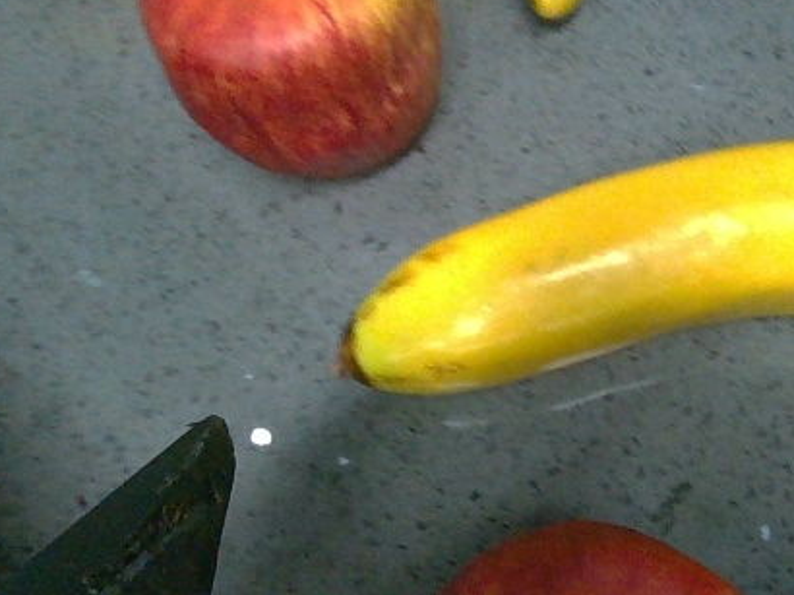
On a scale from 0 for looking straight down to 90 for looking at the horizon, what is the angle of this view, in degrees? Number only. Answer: 24
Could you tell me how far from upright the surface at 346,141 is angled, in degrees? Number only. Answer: 1
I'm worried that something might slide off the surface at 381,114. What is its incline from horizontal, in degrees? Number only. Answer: 87
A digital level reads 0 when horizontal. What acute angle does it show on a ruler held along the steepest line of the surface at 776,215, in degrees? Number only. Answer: 12
